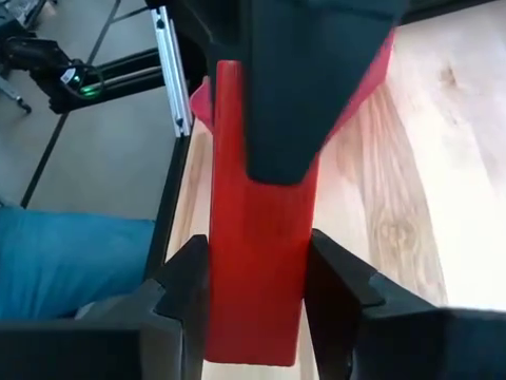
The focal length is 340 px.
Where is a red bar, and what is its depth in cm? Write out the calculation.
Position in the image: (260, 212)
Opposite edges: (211, 212), (312, 215)
Size in the image = √((312 − 211)² + (215 − 212)²) = 101 px
Physical size ≈ 2.8 cm
Depth = focal length × physical size ÷ size in the image = 340 × 2.8 ÷ 101 = 9.4 cm
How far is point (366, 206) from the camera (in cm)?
28.6
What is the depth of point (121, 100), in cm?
205.6
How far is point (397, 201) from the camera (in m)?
0.28
